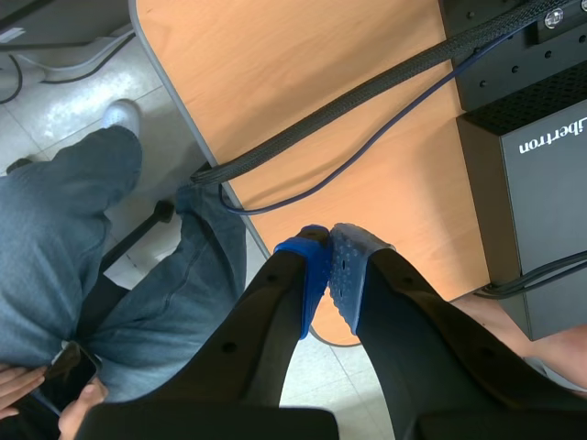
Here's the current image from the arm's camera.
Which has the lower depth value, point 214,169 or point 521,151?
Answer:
point 521,151
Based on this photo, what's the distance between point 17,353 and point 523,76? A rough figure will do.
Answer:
approx. 82 cm
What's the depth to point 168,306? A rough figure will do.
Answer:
approx. 77 cm
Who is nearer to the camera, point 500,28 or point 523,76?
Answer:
point 500,28
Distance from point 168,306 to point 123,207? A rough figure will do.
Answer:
approx. 53 cm
